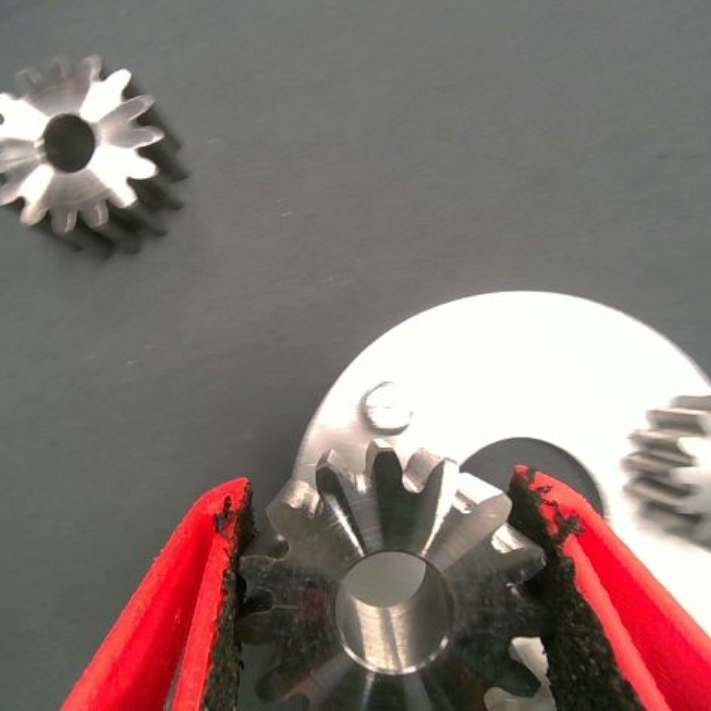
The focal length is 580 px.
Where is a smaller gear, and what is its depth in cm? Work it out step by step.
Pixel: (87, 153)
Endpoints: (1, 114), (165, 186)
Apparent size = √((165 - 1)² + (186 - 114)²) = 179 px
Physical size ≈ 4.9 cm
Distance from the camera = focal length × physical size / apparent size = 580 × 4.9 / 179 = 15.9 cm
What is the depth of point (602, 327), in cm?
17.0
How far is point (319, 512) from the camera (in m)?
0.080
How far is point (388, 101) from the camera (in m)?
0.183
